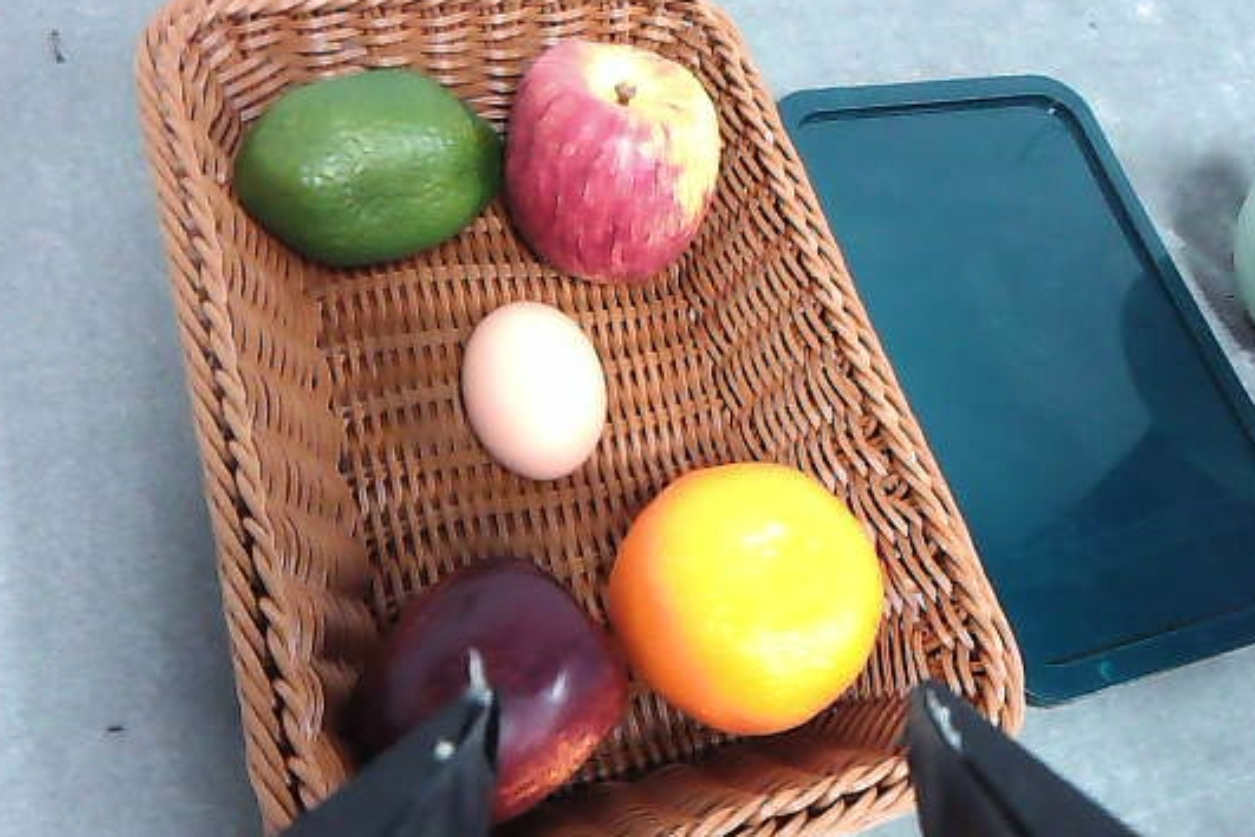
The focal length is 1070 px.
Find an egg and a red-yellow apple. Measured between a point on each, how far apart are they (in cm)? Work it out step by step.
Egg: pixel (530, 372), depth ≈ 32.0 cm
Red-yellow apple: pixel (615, 143), depth ≈ 32.9 cm
Difference across the image ≈ 7.5 cm
Depth difference = 32.9 − 32.0 = 0.9 cm
Distance = √(difference across the image² + depth difference²) = √(7.5² + 0.9²) = 7.6 cm
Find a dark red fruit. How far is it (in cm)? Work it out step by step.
Location: (551, 663)
Edges: (398, 623), (591, 749)
Size in the image = √((591 − 398)² + (749 − 623)²) = 230 px
Actual size ≈ 5.8 cm
Distance from the camera = focal length × actual size / size in the image = 1070 × 5.8 / 230 = 27.0 cm
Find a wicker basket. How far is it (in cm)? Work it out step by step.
Location: (350, 483)
Edges: (213, 524), (853, 292)
Size in the image = √((853 − 213)² + (524 − 292)²) = 681 px
Actual size ≈ 19.9 cm
Distance from the camera = focal length × actual size / size in the image = 1070 × 19.9 / 681 = 31.3 cm
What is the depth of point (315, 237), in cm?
33.4
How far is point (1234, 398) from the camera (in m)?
0.45
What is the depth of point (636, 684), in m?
0.32
